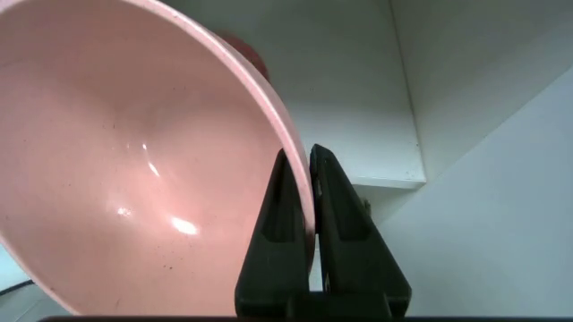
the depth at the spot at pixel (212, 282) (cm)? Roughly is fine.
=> 15 centimetres
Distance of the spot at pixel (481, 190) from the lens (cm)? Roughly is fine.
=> 20 centimetres
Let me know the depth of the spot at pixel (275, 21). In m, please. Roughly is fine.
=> 0.35 metres
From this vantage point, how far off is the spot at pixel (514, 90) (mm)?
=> 172 millimetres
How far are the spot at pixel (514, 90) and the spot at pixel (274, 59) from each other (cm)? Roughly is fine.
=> 23 centimetres
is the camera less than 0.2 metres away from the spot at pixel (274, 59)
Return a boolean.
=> false
